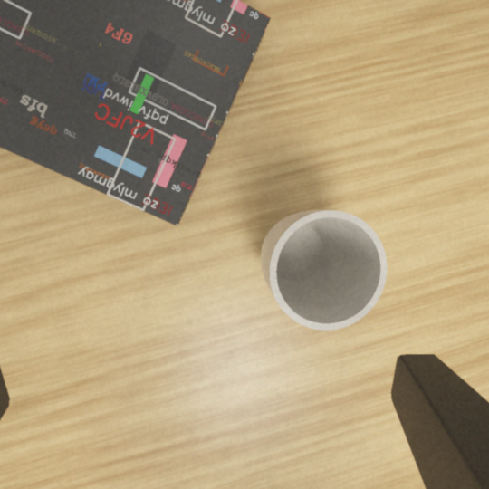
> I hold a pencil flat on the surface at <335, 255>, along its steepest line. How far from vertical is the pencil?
11 deg
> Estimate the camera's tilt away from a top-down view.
8 deg
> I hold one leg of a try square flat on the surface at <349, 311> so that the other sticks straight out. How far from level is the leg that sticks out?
1 deg
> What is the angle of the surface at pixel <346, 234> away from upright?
4 deg
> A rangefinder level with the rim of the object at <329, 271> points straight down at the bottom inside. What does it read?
3 inches
